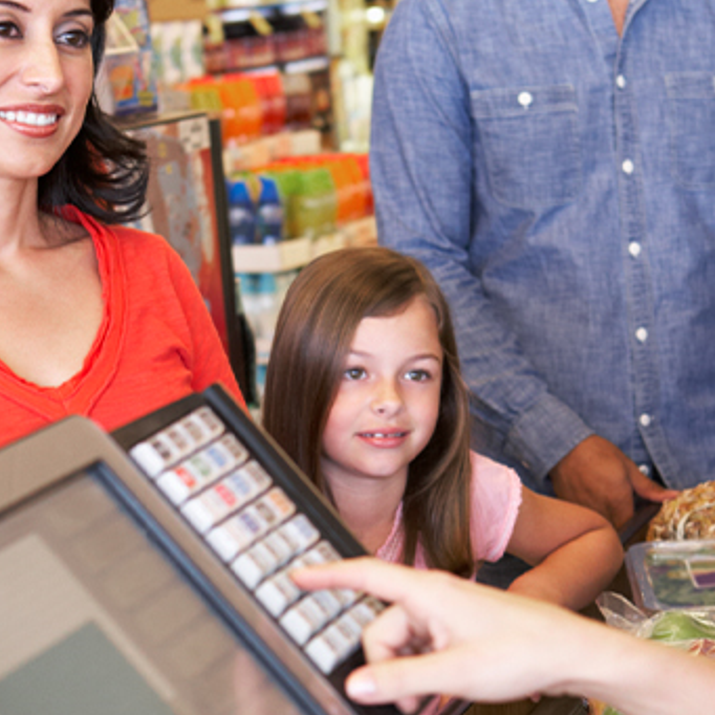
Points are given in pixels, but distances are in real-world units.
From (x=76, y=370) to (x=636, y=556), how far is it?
736mm

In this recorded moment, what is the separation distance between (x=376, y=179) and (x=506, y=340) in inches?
14.0

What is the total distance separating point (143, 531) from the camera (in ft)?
2.74

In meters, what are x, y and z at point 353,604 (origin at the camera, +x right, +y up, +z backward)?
(0.00, -0.14, -0.91)

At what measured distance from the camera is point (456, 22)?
8.61 feet

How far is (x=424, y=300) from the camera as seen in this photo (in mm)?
2024

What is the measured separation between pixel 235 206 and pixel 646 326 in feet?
8.43

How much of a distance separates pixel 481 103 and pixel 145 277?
0.89 m

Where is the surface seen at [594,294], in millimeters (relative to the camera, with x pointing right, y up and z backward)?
(399, 106, -2610)

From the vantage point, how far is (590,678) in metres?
1.00

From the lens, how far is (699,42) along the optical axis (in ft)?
8.61

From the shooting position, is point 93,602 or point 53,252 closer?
point 93,602

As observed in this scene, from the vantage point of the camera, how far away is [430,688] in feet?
2.89

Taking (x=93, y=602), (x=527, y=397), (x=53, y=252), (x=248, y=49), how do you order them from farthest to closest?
(x=248, y=49)
(x=527, y=397)
(x=53, y=252)
(x=93, y=602)

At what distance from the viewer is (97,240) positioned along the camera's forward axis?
1913 millimetres

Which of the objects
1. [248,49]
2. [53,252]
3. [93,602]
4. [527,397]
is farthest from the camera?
[248,49]

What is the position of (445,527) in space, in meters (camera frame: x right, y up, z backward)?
(0.12, -0.23, -2.08)

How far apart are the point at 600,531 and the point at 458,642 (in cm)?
125

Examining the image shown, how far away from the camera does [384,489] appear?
2.07 meters

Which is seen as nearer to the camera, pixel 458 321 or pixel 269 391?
pixel 269 391

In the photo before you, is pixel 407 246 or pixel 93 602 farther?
pixel 407 246

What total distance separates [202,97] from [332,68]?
1.40 meters

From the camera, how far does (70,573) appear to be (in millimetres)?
778
